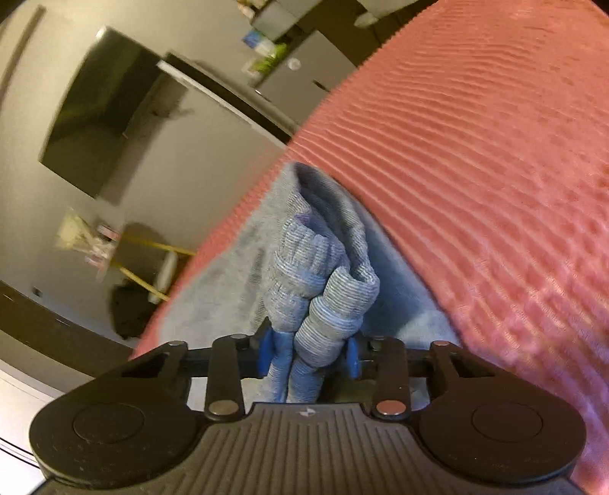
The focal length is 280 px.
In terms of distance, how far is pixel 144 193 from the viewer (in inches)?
65.08

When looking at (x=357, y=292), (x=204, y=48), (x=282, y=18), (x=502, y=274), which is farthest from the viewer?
(x=204, y=48)

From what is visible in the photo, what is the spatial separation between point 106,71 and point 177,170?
84.3cm

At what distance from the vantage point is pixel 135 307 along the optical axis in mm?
1668

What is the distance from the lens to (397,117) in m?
0.304

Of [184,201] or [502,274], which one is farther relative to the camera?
[184,201]

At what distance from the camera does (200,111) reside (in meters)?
1.506

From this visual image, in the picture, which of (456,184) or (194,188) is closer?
(456,184)

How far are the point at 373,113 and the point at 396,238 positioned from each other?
222mm

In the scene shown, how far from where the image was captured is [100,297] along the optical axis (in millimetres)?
1885

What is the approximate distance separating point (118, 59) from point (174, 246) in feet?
4.449

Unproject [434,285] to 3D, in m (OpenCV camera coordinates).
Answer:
(0.088, 0.015, 0.181)

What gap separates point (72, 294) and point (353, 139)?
2491 mm

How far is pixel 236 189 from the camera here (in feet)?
6.129

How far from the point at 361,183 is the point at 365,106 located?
0.168 metres

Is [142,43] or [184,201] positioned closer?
[142,43]

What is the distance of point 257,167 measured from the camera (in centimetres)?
183.0

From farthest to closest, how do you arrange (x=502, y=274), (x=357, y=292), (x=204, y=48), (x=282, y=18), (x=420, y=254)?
(x=204, y=48)
(x=282, y=18)
(x=420, y=254)
(x=502, y=274)
(x=357, y=292)

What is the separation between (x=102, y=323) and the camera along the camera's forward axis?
201.3 cm

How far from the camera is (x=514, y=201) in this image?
16.0 cm

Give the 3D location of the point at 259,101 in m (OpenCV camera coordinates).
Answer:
(-0.261, -0.917, 1.412)

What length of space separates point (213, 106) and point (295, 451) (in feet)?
6.151

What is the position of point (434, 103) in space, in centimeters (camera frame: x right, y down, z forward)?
(14.7, -18.3, 26.5)
